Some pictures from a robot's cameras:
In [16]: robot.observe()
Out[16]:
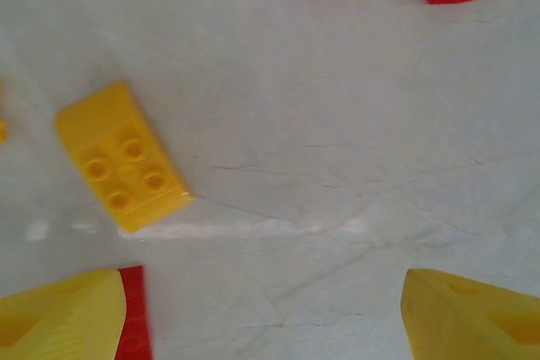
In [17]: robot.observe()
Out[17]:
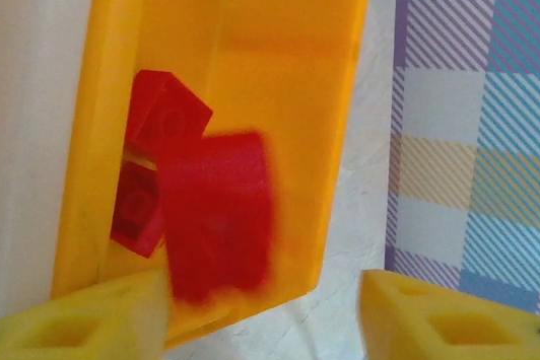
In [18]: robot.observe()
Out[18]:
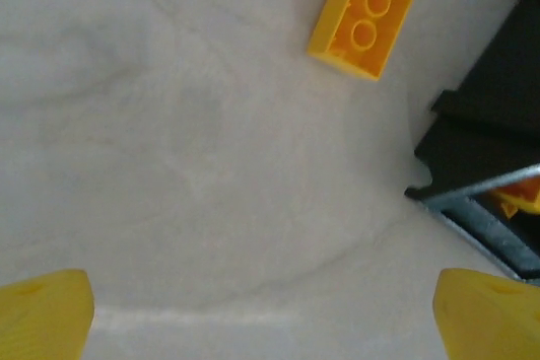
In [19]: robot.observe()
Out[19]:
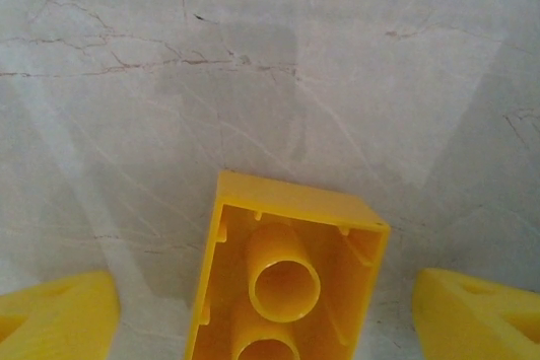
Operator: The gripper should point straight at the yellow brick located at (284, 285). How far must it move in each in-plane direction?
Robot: Right by 4 mm and up by 11 mm
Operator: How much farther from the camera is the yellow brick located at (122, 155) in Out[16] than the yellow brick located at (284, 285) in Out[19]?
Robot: 78 mm
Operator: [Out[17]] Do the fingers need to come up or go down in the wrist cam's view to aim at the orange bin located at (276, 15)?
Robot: Up
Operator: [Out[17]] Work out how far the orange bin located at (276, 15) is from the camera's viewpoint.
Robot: 179 mm
